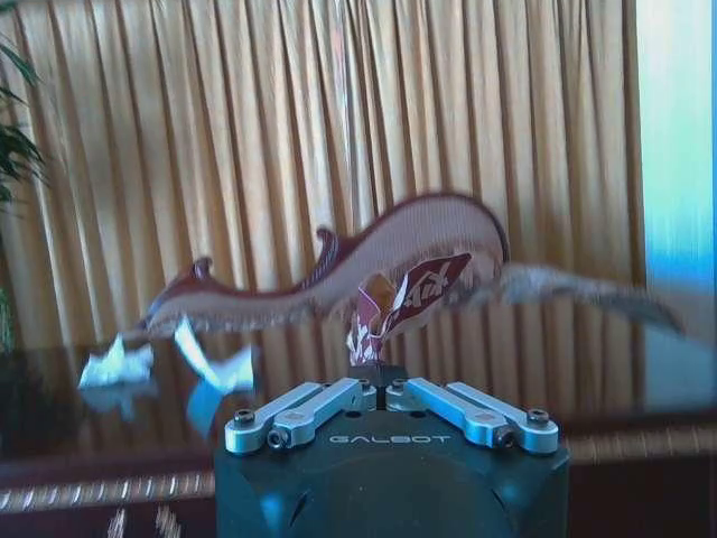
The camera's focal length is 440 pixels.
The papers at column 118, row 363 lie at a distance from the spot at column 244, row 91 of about 2.2 m.
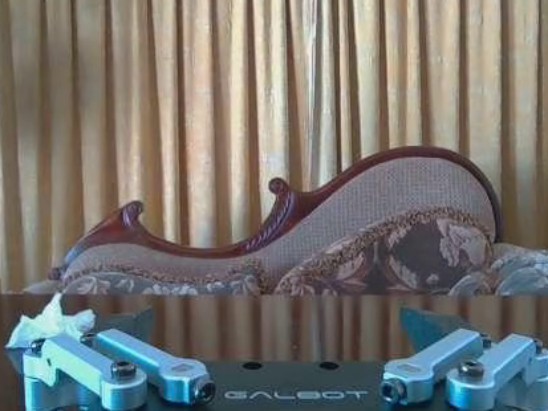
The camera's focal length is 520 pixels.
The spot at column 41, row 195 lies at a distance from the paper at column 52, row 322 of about 2.2 m.
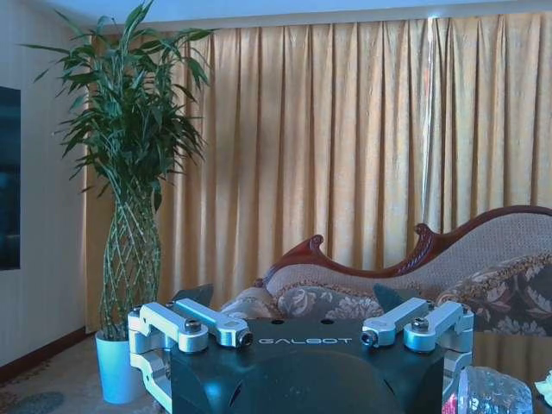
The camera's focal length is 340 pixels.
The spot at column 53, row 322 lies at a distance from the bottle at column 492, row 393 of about 2.7 m.
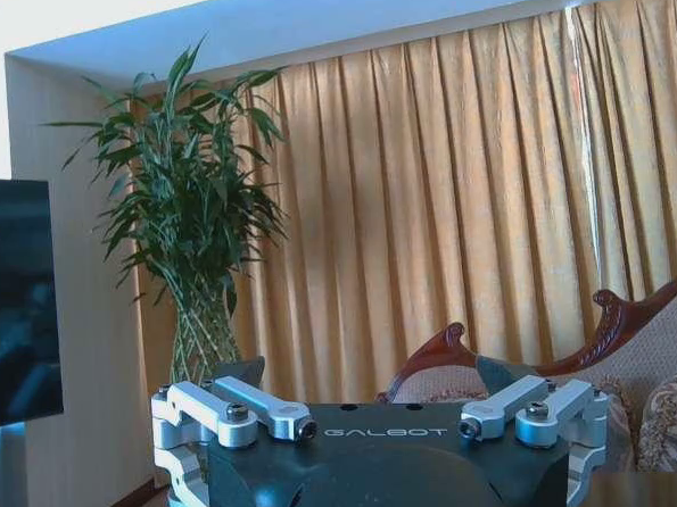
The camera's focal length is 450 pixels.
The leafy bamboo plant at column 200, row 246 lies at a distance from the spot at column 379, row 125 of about 1.2 m.
